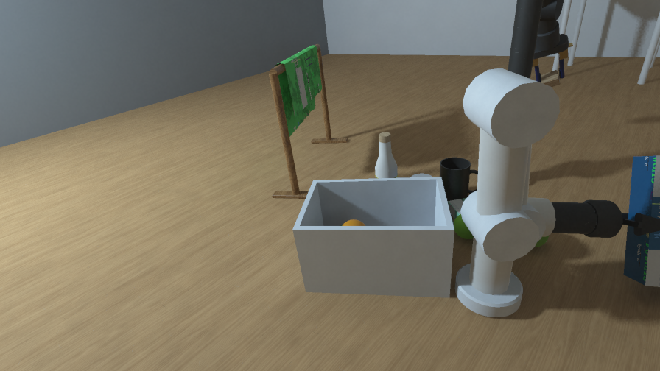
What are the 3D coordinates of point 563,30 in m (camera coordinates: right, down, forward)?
(1.235, -0.819, 1.799)

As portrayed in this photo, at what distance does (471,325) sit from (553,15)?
843mm

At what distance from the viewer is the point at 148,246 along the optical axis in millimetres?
966

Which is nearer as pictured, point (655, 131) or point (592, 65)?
point (655, 131)

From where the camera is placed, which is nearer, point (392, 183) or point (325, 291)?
point (325, 291)

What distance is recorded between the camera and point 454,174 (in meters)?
0.92

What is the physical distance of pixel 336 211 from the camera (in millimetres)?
856

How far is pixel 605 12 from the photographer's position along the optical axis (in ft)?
7.06

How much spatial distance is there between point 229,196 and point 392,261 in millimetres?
697

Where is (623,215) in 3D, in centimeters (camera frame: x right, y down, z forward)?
(56.5, 5.7, 65.6)

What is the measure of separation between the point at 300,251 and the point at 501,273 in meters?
0.38

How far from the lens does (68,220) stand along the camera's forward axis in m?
1.16

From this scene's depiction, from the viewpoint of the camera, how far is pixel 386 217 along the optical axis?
0.84m

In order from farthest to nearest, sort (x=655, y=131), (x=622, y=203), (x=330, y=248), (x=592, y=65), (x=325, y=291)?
(x=592, y=65)
(x=655, y=131)
(x=622, y=203)
(x=325, y=291)
(x=330, y=248)

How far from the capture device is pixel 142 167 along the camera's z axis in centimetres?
150.0

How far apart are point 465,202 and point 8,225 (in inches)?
57.89

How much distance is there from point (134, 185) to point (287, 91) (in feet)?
2.49

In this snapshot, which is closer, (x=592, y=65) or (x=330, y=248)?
(x=330, y=248)

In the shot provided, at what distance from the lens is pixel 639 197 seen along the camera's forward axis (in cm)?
62.5

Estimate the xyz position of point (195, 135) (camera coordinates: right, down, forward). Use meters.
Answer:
(-0.717, -0.269, 1.816)

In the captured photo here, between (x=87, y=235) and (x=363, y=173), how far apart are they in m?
0.91

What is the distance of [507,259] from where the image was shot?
1.889ft

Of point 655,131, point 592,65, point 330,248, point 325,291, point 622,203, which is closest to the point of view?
point 330,248
